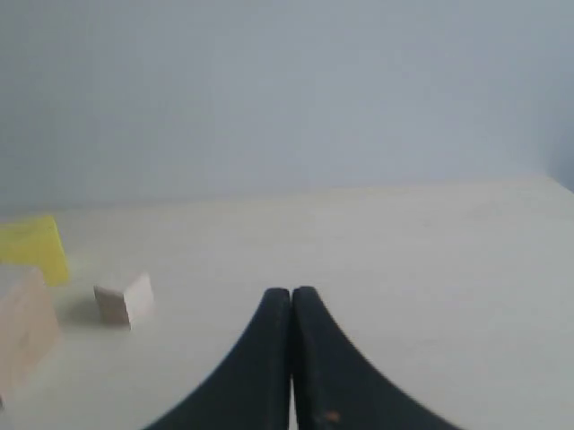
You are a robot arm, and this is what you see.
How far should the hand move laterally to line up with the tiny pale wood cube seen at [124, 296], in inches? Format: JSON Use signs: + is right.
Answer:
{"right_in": -6.2}
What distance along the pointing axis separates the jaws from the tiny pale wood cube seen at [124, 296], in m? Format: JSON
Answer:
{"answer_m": 0.276}
